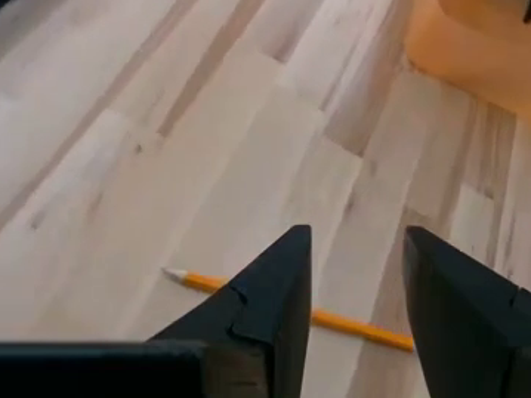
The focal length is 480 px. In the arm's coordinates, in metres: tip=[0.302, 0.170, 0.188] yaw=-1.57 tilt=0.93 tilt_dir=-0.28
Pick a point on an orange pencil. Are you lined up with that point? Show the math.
Orange pencil: pixel (398, 342)
Where the gripper would land if it went straight down: (217, 369)
Gap right in the image ≈ 0.118 m
Gap up in the image ≈ 0.023 m
Image right, in the arm's axes = (cos(yaw), sin(yaw)) = (cos(-1.57), sin(-1.57)) = (0.001, -1.000)
Image up, in the arm's axes = (-sin(yaw), cos(yaw)) = (1.000, 0.001)
Move = gap right × image right + gap up × image up = 0.118 × (0.001, -1.000) + 0.023 × (1.000, 0.001) = (0.023, -0.118) m
Goal = tip + move = (0.302, 0.170) + (0.023, -0.118) = (0.325, 0.052) m
Distance to move = √(0.023² + (-0.118)²) = 0.120 m
Lined up (within 0.02 m)? 0.120 ≥ 0.02, so no
